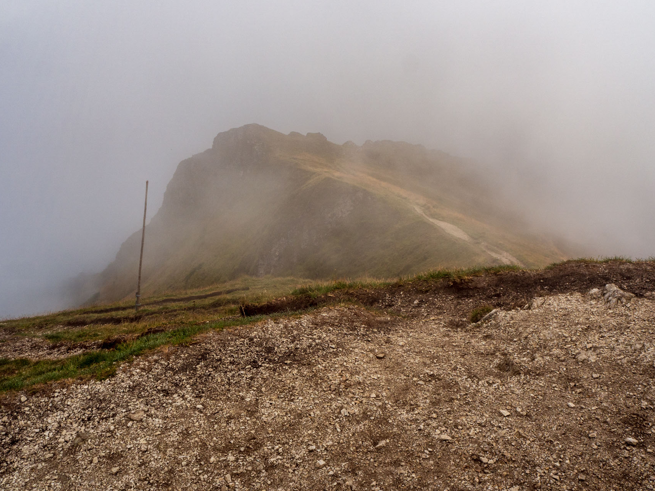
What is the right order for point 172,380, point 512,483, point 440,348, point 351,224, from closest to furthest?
1. point 512,483
2. point 172,380
3. point 440,348
4. point 351,224

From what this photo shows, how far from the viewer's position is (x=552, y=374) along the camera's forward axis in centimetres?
1093

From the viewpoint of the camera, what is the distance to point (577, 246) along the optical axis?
79.4 m

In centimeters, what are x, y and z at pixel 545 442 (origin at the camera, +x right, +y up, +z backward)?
(525, -475, -842)

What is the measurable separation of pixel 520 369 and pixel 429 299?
8.43 meters

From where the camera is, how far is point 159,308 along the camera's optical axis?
33.7 meters

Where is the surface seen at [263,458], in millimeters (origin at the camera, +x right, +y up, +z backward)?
(-1610, -5374, -8883)

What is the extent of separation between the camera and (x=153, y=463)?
346 inches

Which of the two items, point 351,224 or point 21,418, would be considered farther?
point 351,224

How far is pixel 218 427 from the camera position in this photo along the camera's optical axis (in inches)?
389

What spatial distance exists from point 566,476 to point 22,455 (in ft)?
42.4

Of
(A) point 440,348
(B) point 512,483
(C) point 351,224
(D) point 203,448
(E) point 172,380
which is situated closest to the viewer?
(B) point 512,483

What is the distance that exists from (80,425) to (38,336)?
1952cm

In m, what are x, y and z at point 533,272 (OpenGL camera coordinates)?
(11.99, -1.57, -20.36)

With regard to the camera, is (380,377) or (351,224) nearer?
(380,377)

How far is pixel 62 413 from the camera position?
1013 cm

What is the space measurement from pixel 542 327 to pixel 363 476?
9590 mm

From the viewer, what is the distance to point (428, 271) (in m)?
23.4

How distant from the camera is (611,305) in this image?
557 inches

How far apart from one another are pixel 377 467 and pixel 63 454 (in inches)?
315

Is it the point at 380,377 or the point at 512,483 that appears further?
the point at 380,377

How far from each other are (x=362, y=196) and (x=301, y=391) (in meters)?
64.3

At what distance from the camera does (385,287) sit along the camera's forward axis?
2250cm
